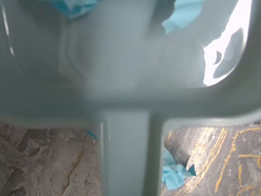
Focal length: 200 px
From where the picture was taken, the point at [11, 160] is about 7.1 inches away.
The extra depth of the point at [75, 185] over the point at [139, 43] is 3.8 inches.
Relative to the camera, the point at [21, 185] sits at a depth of 7.3 inches.
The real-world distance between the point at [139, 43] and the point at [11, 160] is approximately 6.5 inches.
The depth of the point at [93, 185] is 6.9 inches.
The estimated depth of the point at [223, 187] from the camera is 6.4 inches.
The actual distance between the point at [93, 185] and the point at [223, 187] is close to 4.3 inches.
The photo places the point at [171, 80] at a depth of 3.1 inches.
